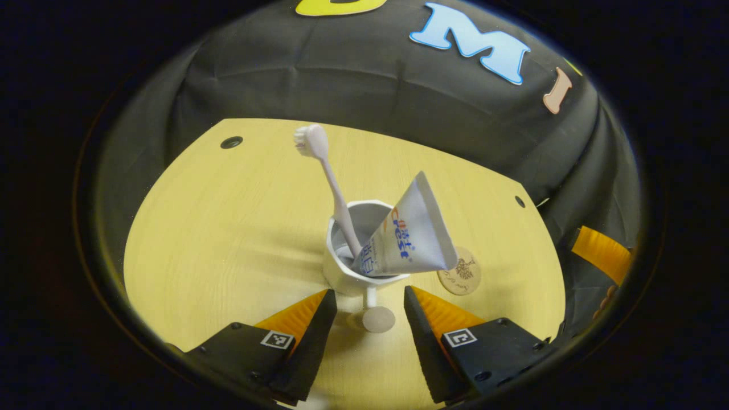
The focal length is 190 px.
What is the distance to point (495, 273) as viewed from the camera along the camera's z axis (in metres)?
0.26

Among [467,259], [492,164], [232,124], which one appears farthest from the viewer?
[492,164]

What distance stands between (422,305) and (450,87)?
58.2 cm

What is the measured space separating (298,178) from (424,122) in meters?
0.42

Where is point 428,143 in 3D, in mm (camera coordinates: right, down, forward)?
(203, -246, 529)

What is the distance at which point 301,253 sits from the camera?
0.21 meters

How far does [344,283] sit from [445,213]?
261 mm

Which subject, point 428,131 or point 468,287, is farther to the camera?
point 428,131

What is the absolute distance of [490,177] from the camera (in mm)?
497

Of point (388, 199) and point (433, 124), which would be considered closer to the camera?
point (388, 199)

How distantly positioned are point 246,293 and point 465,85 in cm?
70.3

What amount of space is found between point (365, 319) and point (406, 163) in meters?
0.39

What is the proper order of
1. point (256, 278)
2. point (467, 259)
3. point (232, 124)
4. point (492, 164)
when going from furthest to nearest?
point (492, 164), point (232, 124), point (467, 259), point (256, 278)

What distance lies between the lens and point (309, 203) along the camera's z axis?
269mm

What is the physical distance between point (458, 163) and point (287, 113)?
55.7cm

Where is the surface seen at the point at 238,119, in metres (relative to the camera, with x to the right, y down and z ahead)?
(-0.400, -0.324, 0.398)

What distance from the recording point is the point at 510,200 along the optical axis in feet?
1.47

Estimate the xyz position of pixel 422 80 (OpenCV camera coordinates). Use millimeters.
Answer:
(159, -409, 365)

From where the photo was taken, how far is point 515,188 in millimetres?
524

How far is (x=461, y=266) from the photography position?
25.6cm

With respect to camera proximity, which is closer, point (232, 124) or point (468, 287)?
point (468, 287)

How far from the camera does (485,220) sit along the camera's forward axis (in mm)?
347

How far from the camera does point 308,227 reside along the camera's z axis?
24.2 centimetres
